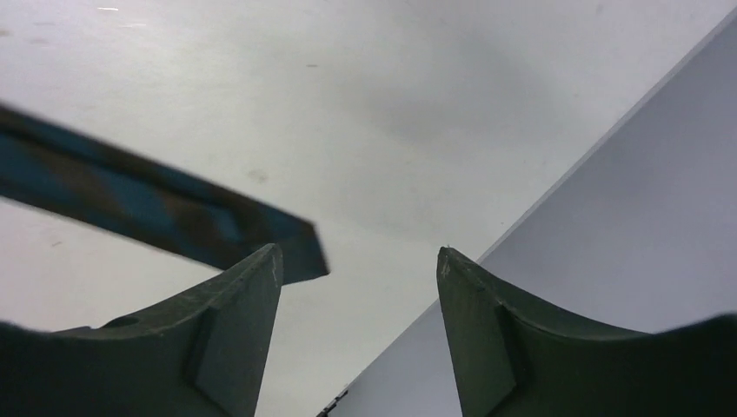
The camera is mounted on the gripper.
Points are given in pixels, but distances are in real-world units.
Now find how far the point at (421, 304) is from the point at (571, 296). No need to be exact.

5 inches.

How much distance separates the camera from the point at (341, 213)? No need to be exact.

10 inches.

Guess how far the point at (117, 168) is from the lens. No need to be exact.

8 inches.

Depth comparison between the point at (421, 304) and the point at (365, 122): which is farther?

The point at (421, 304).

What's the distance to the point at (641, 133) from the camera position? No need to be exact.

9 inches.

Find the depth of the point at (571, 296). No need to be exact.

9 inches.

